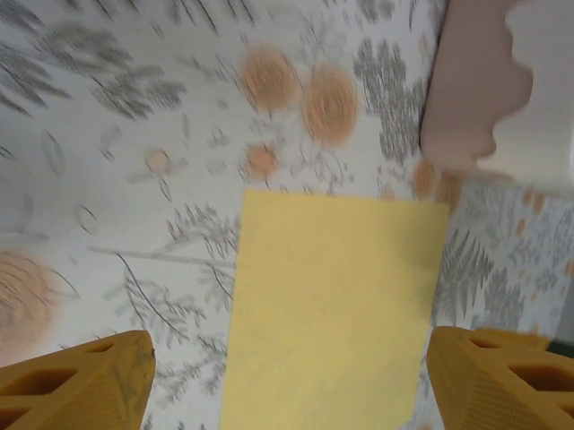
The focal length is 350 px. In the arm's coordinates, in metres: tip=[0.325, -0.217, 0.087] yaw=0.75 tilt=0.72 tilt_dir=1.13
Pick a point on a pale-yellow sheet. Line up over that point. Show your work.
Pale-yellow sheet: pixel (332, 305)
Where the gripper would land: (178, 270)
Error right in the picture ≈ 0.095 m
Error up in the picture ≈ -0.046 m
Picture right, in the arm's axes = (cos(yaw), sin(yaw)) = (cos(0.75), sin(0.75)) = (0.732, 0.682)
Picture up, in the arm's axes = (-sin(yaw), cos(yaw)) = (-0.682, 0.732)
Move = error right × picture right + error up × picture up = 0.095 × (0.732, 0.682) + (-0.046) × (-0.682, 0.732) = (0.101, 0.031) m
New position = tip + move = (0.325, -0.217) + (0.101, 0.031) = (0.426, -0.186) m
Length of the move = √(0.101² + 0.031²) = 0.106 m
Lined up already (within 0.02 m)? 0.106 ≥ 0.02, so no
